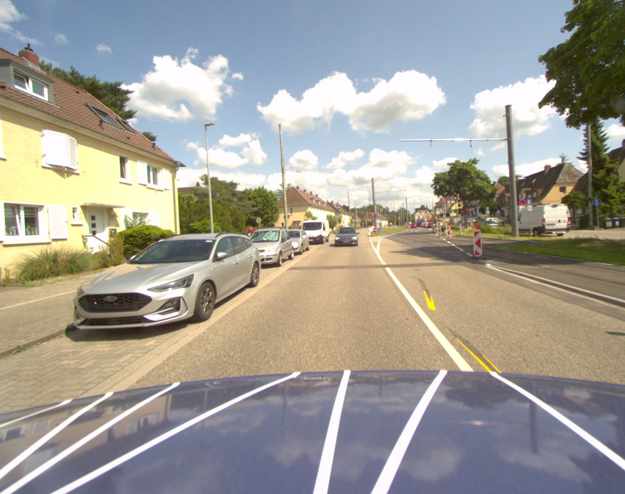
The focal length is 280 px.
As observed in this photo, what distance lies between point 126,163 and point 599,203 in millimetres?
35666

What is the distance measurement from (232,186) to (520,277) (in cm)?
4879

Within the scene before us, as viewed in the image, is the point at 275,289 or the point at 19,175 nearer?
the point at 275,289

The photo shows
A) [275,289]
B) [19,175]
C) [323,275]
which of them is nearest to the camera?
[275,289]

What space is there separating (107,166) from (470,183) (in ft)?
125

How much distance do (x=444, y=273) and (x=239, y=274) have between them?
6396 mm

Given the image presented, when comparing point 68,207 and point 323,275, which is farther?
point 68,207

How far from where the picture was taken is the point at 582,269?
8347 mm

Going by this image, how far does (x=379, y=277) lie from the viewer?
29.9 feet

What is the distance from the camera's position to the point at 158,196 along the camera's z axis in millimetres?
18621

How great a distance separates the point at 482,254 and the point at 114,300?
14.9 metres

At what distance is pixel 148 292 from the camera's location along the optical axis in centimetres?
445

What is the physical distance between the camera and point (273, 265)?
11107mm

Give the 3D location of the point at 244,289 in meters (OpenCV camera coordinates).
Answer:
(-1.56, 0.99, 7.07)

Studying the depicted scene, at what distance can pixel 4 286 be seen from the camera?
380 inches

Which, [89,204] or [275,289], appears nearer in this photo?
[275,289]

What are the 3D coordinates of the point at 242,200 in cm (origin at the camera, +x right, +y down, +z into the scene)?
(-1186, -835, 5157)

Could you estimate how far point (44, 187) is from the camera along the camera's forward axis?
1220cm

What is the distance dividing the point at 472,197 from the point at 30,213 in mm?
44261

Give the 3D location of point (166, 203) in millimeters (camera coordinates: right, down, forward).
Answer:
(-9125, -2827, 19380)

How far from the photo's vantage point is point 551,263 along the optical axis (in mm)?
9791

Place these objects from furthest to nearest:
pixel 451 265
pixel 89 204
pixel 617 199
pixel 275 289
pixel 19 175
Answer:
pixel 617 199 → pixel 89 204 → pixel 19 175 → pixel 451 265 → pixel 275 289

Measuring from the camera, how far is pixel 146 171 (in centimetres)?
1750
